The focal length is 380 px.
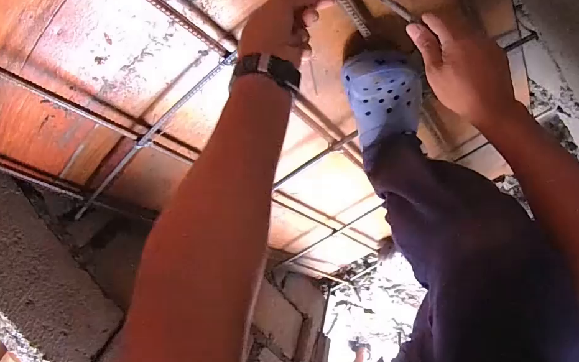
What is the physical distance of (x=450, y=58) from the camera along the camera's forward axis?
13.78 inches

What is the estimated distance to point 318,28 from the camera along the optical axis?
0.54m

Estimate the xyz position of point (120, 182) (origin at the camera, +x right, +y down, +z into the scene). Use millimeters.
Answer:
(-323, -8, 678)

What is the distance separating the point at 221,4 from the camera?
1.527 ft

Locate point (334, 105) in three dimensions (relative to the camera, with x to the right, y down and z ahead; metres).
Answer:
(0.076, -0.134, 0.667)

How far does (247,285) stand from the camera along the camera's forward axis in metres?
0.28

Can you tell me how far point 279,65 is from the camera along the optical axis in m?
0.35

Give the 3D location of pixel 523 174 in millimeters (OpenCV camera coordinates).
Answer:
(211, -12, 303)

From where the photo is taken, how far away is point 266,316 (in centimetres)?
91.2

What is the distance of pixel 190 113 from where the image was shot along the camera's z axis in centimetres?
60.3

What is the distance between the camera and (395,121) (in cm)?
60.7

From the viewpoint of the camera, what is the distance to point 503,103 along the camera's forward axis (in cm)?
33.7
